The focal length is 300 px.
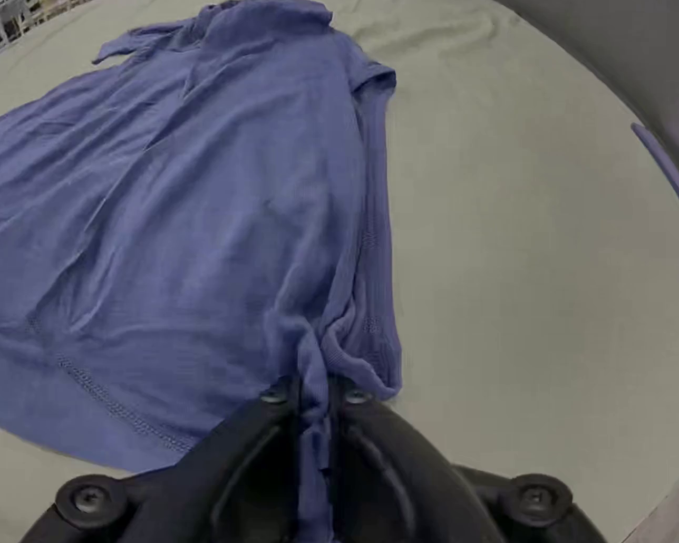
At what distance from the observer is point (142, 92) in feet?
0.823

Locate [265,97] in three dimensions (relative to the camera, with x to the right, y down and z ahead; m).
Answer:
(-0.068, -0.166, 0.248)

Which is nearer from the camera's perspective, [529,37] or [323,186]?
[323,186]

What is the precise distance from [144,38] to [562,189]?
54.1 centimetres

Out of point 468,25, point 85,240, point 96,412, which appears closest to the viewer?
point 96,412

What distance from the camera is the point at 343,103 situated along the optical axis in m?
0.250

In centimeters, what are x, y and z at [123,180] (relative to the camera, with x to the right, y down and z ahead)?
(-18.7, -7.7, 20.6)

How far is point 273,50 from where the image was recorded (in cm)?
28.0

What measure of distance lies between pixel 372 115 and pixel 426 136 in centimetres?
6.6

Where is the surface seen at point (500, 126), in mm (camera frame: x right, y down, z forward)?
(135, -115, 205)

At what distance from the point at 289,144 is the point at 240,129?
49mm

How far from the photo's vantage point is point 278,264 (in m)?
0.196

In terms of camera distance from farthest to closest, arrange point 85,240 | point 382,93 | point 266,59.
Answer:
point 266,59 → point 382,93 → point 85,240

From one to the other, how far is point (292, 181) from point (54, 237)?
8.83 inches

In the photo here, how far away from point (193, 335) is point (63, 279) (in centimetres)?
13.8

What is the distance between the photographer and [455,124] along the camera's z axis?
0.198m

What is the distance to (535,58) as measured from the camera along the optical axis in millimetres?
318

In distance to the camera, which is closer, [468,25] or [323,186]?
[323,186]

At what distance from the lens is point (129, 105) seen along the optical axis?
0.243 m

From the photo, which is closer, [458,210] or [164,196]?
[458,210]

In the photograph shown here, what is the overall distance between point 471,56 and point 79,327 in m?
0.472

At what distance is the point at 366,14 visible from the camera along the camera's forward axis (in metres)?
0.309

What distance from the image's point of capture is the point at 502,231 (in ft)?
0.563
